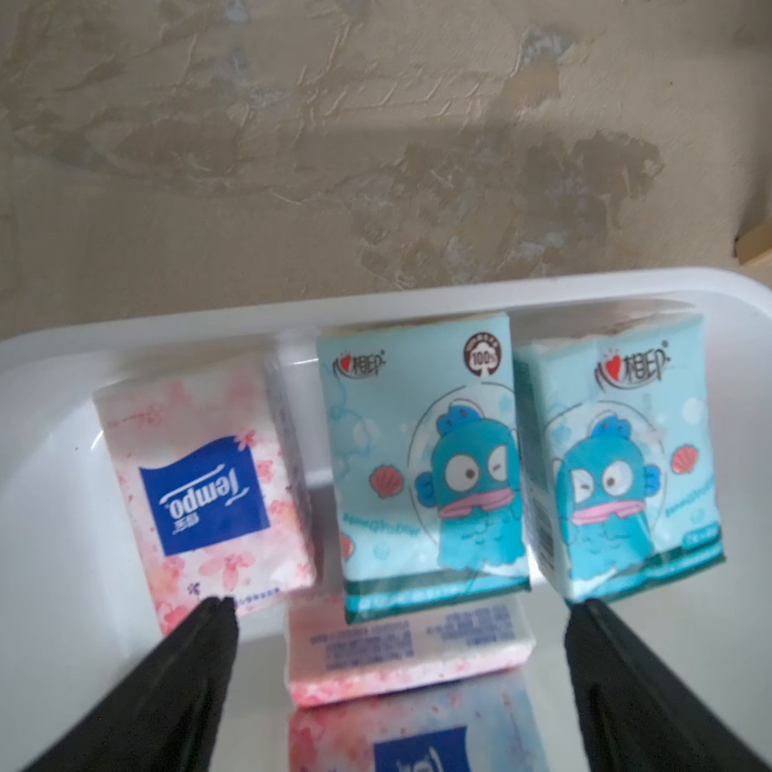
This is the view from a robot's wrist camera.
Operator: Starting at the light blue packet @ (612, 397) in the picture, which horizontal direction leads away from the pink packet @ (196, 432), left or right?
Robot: right
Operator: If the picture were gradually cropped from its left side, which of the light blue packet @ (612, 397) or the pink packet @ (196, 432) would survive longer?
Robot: the light blue packet
